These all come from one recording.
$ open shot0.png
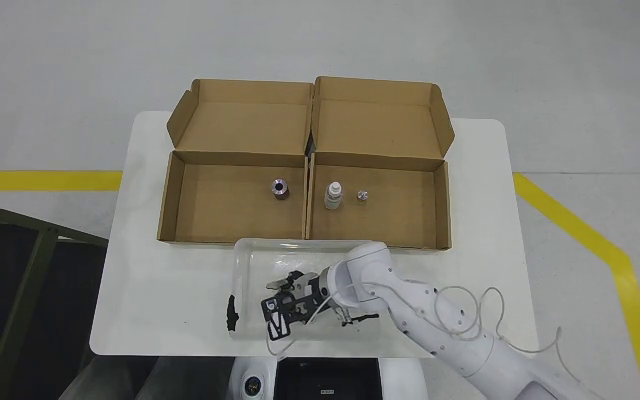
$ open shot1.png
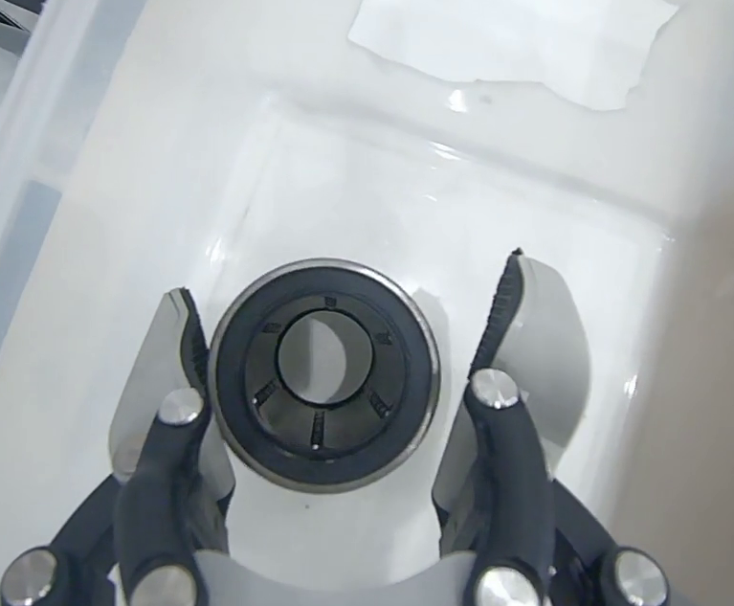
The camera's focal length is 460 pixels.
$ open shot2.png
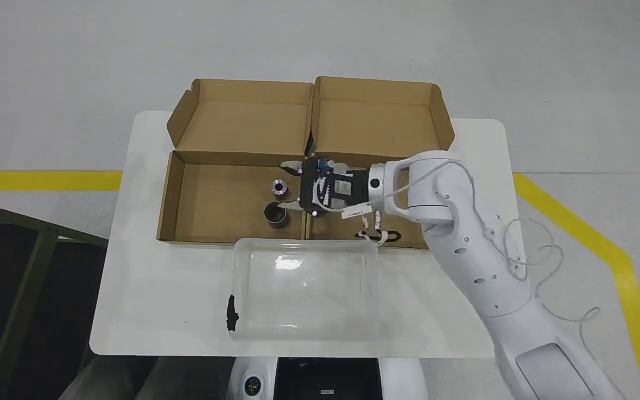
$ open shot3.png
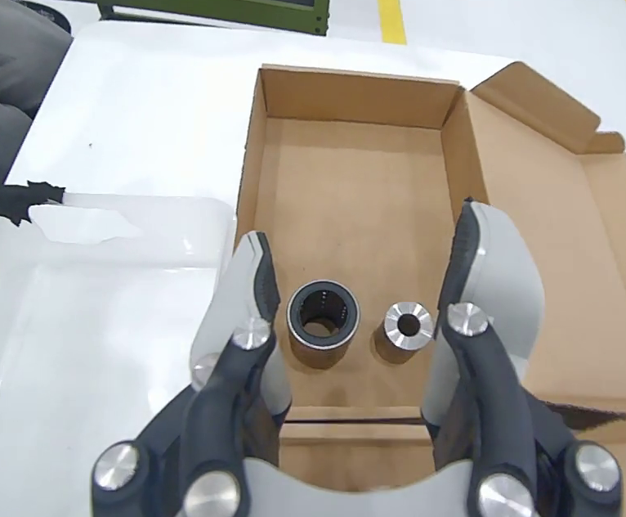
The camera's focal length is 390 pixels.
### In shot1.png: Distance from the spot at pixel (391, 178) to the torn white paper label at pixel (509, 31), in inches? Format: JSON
{"estimate_in": 2.8}

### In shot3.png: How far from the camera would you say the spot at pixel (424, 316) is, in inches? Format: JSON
{"estimate_in": 11.7}

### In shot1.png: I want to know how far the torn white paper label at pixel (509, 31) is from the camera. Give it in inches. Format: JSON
{"estimate_in": 4.5}

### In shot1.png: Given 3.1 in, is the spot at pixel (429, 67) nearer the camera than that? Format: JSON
{"estimate": false}

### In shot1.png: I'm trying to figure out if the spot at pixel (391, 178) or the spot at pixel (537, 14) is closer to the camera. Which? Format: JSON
{"estimate": "spot at pixel (537, 14)"}

